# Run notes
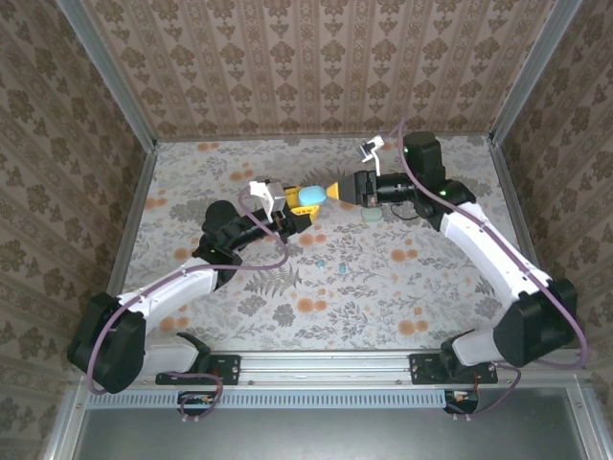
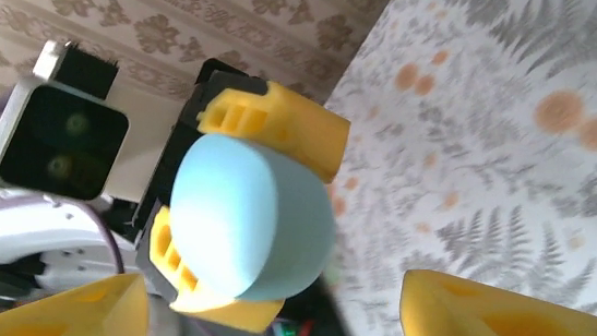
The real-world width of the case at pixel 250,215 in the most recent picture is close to 39 millimetres.
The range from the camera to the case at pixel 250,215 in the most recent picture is 103 millimetres.
